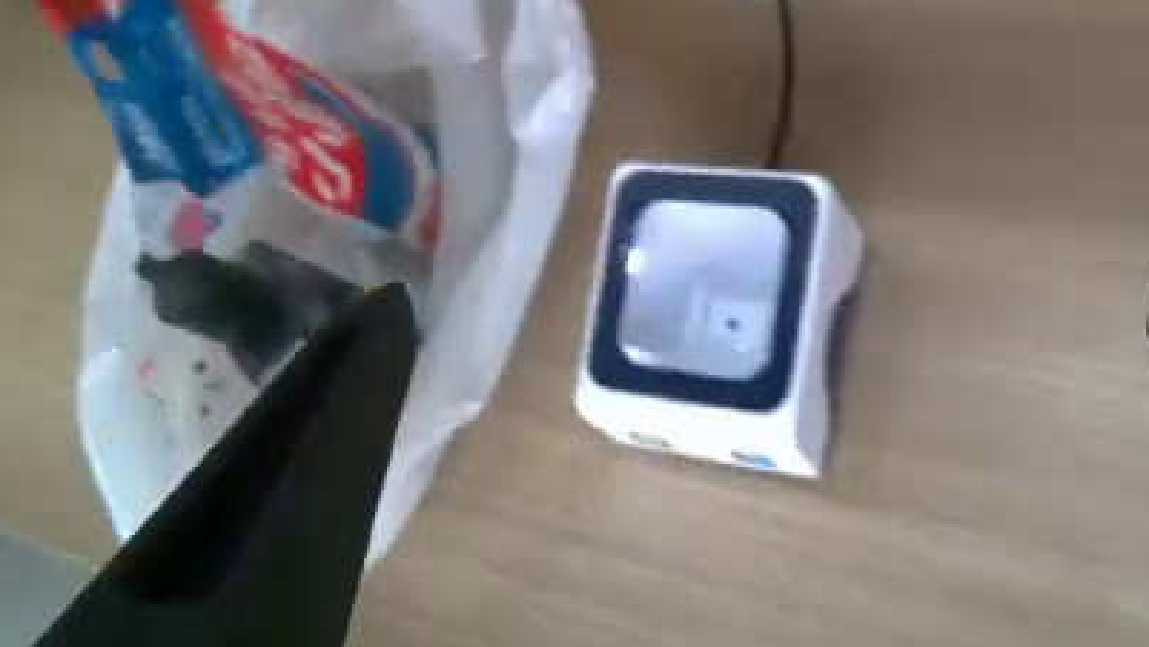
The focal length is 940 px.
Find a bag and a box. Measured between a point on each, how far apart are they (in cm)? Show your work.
Bag: at (348, 104), depth ~ 45.8 cm
Box: at (729, 244), depth ~ 37.8 cm
Difference across the image ~ 20.1 cm
Depth difference = 45.8 - 37.8 = 8.0 cm
Total distance = sqrt(difference across the image**2 + depth difference**2) = sqrt(20.1**2 + 8.0**2) = 21.6 cm
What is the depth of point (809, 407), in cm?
37.7
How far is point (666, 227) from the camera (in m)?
0.388
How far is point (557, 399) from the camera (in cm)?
43.9
